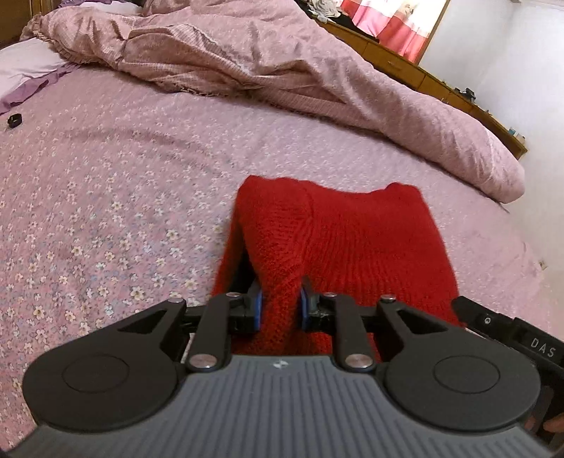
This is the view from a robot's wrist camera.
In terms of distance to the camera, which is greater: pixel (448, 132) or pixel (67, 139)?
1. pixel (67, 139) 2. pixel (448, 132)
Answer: 2
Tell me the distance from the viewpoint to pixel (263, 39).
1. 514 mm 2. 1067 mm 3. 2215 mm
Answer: 1
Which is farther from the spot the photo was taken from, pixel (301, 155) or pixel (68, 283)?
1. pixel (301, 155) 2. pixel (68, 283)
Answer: 1
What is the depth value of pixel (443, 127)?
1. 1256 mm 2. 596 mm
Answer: 2
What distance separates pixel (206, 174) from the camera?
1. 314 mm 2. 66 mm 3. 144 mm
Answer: 1
